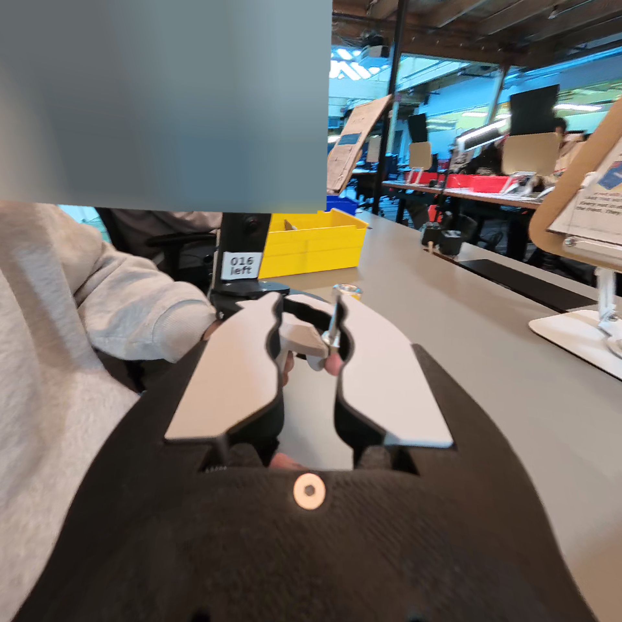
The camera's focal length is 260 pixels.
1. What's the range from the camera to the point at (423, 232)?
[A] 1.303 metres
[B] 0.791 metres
B
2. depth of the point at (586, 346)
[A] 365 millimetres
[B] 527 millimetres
A
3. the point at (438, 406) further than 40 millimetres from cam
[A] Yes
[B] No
A
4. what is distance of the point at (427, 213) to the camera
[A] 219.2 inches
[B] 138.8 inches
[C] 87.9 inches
B
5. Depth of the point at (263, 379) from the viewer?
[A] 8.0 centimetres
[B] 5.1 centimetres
A
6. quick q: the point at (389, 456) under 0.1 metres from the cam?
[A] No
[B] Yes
B
